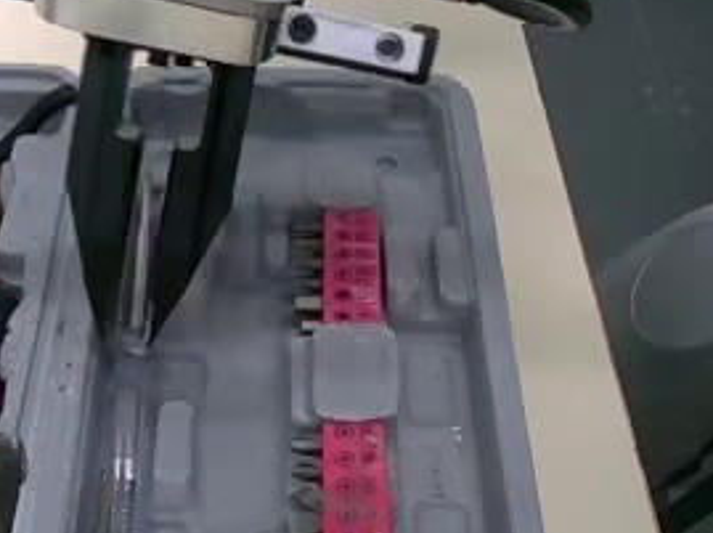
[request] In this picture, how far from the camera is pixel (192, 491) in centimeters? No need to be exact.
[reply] Estimated at 25 centimetres.
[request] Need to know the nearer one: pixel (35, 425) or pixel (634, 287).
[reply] Pixel (35, 425) is closest.
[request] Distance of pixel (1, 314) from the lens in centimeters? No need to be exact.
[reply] That's 28 centimetres.
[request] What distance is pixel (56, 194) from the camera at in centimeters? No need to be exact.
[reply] Depth: 31 centimetres.
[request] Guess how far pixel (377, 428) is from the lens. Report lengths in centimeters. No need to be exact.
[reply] I'd estimate 26 centimetres.
